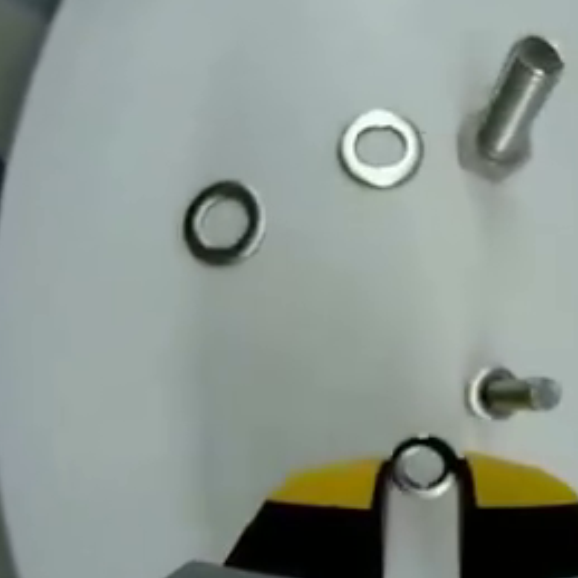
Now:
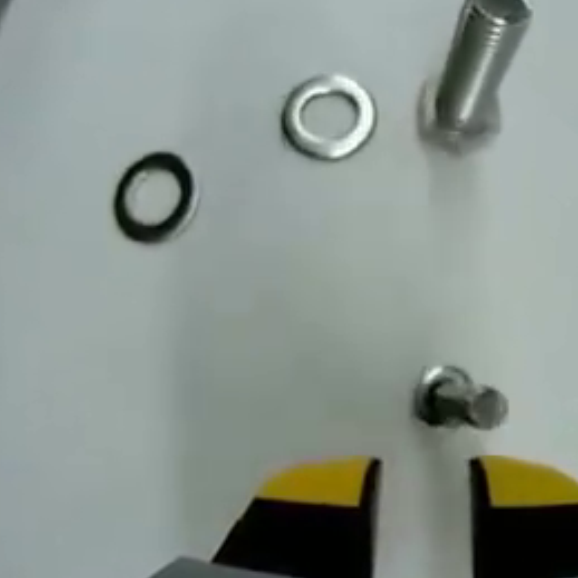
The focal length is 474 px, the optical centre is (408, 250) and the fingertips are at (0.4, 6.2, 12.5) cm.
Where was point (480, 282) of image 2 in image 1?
[520, 294]
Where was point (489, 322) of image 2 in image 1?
[529, 329]
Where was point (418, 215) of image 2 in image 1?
[464, 237]
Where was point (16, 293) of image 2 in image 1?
[82, 313]
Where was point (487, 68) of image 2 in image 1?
[524, 108]
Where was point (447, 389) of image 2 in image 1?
[499, 385]
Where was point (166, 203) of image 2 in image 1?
[235, 228]
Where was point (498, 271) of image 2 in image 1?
[535, 283]
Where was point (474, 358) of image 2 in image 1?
[517, 361]
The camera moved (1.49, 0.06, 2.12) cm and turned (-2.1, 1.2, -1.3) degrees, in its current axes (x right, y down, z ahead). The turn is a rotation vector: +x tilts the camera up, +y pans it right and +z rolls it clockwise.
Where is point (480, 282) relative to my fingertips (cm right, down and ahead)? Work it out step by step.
In image 1: (520, 294)
Lens distortion: too large to triangulate
Depth ≈ 16.2 cm
Right of the camera = (x - centre x) * depth / focal length = (480 - 408) * 16.2 / 474 = 2.5 cm
Down from the camera = (y - centre y) * depth / focal length = (282 - 250) * 16.2 / 474 = 1.1 cm
Offset = (right, down, depth) - fingertips = (2.5, 1.1, 16.2) - (0.4, 6.2, 12.5) = (2.1, -5.1, 3.7) cm
Is that point where the fingertips would close? no
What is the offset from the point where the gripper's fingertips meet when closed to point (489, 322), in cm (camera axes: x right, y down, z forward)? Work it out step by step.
In image 1: (529, 329)
Lens distortion: too large to triangulate
Depth ≈ 15.9 cm
Right of the camera = (x - centre x) * depth / focal length = (489 - 408) * 15.9 / 474 = 2.7 cm
Down from the camera = (y - centre y) * depth / focal length = (322 - 250) * 15.9 / 474 = 2.4 cm
Offset = (right, down, depth) - fingertips = (2.7, 2.4, 15.9) - (0.4, 6.2, 12.5) = (2.3, -3.8, 3.4) cm
Is that point where the fingertips would close? no
